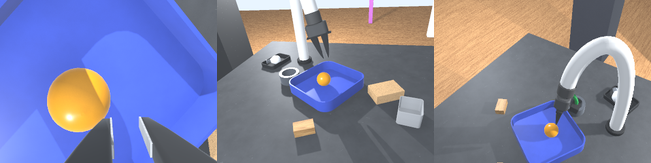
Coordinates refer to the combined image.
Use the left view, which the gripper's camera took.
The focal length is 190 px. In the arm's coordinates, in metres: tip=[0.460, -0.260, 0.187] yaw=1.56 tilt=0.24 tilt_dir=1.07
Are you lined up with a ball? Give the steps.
Ball: pixel (78, 99)
Going straight down, the gripper lands at: (91, 64)
Error right in the image ≈ -0.021 m
Error up in the image ≈ -0.014 m
Image right, in the arm's axes = (cos(yaw), sin(yaw)) = (cos(1.56), sin(1.56)) = (0.011, 1.000)
Image up, in the arm's axes = (-sin(yaw), cos(yaw)) = (-1.000, 0.011)
Move = error right × image right + error up × image up = -0.021 × (0.011, 1.000) + (-0.014) × (-1.000, 0.011) = (0.014, -0.021) m
Target = tip + move = (0.460, -0.260) + (0.014, -0.021) = (0.474, -0.281) m
Length of the move = √(0.014² + (-0.021)²) = 0.025 m
Lined up (within 0.02 m)? 0.025 ≥ 0.02, so no
